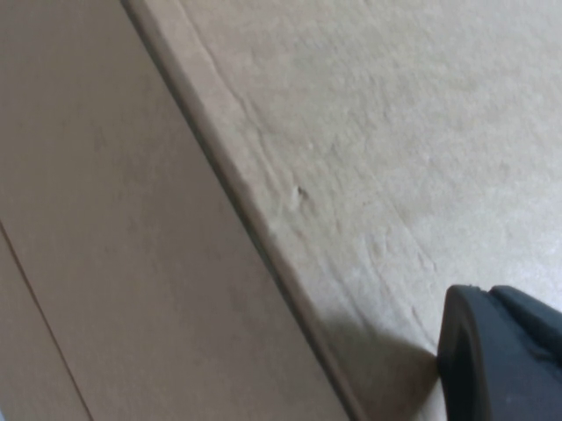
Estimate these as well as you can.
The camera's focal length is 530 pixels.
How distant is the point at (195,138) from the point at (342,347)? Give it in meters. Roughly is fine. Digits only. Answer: 0.06
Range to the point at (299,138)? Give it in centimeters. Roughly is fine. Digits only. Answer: 14
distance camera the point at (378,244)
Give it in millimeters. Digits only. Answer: 139
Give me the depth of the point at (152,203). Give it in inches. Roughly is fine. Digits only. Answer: 6
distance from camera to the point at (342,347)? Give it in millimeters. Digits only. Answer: 115
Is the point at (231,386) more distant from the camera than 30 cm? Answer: No
